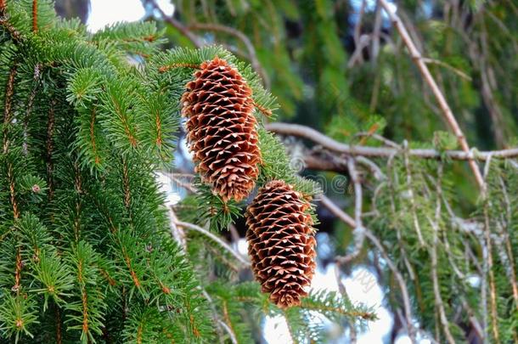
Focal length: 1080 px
(1) How wide is the thin stem at [213, 239], for grasping purposes?
Solution: 0.6cm
(2) To pick up the pine cone at [222, 128], how wide is it across?
Solution: 5.5cm
(3) How far does the pine cone at [222, 128] extend at its longest?
Solution: 11.1cm
(4) Distance of the thin stem at [213, 239] from the lens?
Solution: 114.8cm
